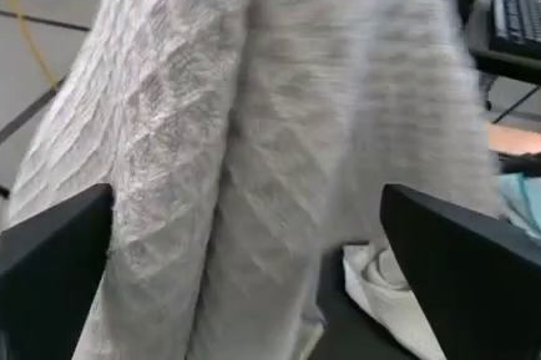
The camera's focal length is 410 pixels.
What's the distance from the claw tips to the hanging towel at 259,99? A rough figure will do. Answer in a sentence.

The Euclidean distance from the gripper fingertips to the hanging towel at 259,99 is 0.03m.

